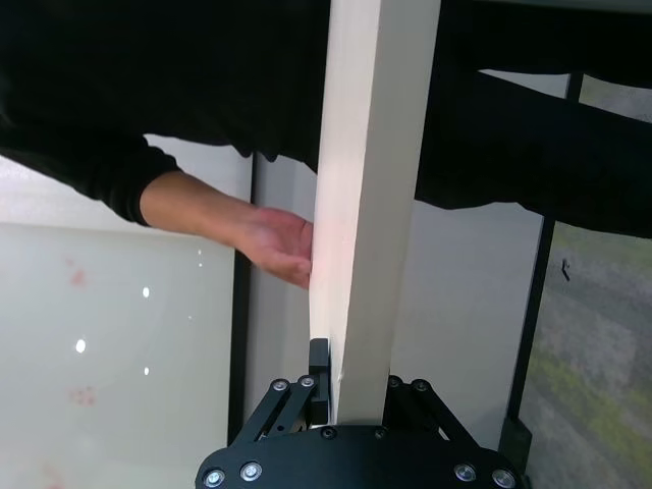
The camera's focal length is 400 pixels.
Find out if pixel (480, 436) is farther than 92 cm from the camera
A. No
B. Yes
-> B
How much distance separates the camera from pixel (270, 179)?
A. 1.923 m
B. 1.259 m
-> B
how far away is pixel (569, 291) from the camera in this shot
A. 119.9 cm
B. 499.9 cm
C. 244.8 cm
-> A
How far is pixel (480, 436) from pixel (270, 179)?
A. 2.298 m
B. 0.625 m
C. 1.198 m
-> C
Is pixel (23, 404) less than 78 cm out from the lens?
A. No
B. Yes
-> A
